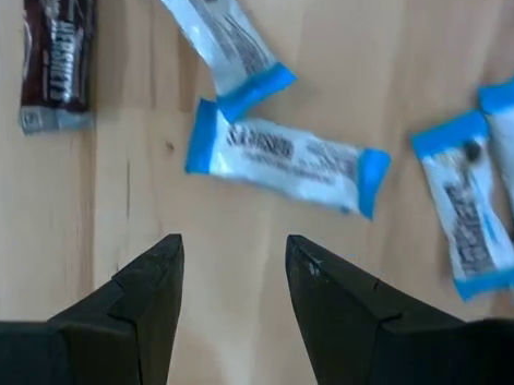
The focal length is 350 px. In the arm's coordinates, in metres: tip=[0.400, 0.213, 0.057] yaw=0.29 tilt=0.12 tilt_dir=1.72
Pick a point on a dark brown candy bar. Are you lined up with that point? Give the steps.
Dark brown candy bar: at (59, 12)
Spot straight below the gripper: (225, 201)
Offset right in the image: about -0.066 m
Offset up in the image: about 0.080 m
Image right, in the arm's axes = (cos(yaw), sin(yaw)) = (cos(0.29), sin(0.29)) = (0.958, 0.286)
Image up, in the arm's axes = (-sin(yaw), cos(yaw)) = (-0.286, 0.958)
Move = offset right * image right + offset up * image up = -0.066 * (0.958, 0.286) + 0.080 * (-0.286, 0.958) = (-0.086, 0.058) m
Goal = tip + move = (0.400, 0.213) + (-0.086, 0.058) = (0.314, 0.271) m
Length of the move = sqrt((-0.086)^2 + 0.058^2) = 0.104 m
Lined up (within 0.02 m)? 0.104 >= 0.02, so no
